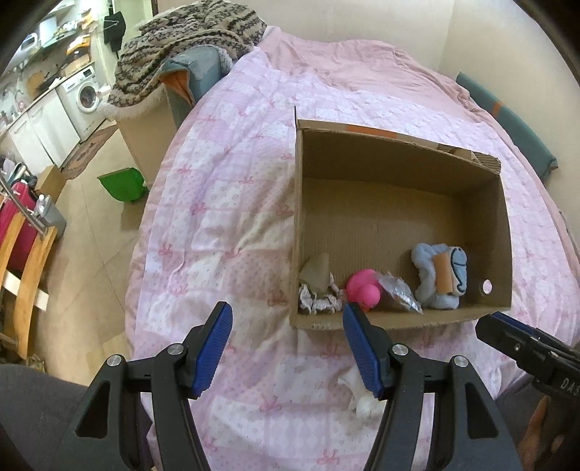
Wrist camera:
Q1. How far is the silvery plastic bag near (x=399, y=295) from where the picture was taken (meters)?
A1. About 0.22 meters.

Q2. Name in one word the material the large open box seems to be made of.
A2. Cardboard

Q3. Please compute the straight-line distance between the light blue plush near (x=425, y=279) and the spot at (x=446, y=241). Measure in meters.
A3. About 0.09 meters.

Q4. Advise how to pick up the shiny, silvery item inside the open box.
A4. Pinch it gently by a loose edge and lift slowly so it doesn't tear.

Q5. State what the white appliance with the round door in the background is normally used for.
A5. Washing clothes

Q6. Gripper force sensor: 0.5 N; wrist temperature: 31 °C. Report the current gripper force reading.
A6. 0.5 N

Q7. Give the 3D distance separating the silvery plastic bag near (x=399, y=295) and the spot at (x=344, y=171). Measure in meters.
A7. About 0.17 meters.

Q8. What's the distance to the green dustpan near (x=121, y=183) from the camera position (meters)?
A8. About 0.81 meters.

